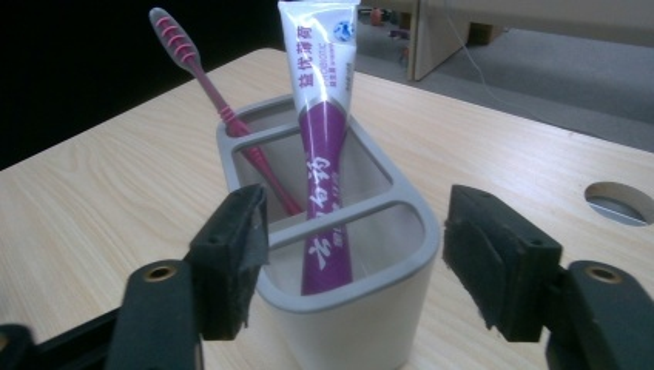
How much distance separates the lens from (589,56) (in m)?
1.793

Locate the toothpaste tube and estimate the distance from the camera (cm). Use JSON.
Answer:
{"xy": [324, 154], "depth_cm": 16.7}

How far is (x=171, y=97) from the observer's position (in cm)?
48.5

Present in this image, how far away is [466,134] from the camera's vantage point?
0.359 meters

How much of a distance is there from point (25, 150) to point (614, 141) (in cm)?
176.1

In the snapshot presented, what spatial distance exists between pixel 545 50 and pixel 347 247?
2260mm

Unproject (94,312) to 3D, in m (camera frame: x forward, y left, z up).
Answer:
(0.249, 0.173, -0.096)

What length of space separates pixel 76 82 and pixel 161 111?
148 mm

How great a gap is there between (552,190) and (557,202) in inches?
0.60

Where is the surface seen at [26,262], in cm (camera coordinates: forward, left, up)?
(28.9, 26.0, -6.8)

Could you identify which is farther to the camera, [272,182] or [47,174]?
[47,174]

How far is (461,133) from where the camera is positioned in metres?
0.361

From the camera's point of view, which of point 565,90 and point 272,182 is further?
point 565,90

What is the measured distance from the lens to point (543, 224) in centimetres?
26.7

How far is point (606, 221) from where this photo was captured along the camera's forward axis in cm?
26.2

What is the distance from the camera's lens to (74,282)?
0.270 meters

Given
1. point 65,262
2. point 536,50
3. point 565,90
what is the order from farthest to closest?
point 536,50 → point 565,90 → point 65,262

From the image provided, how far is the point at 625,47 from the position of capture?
1.826 meters
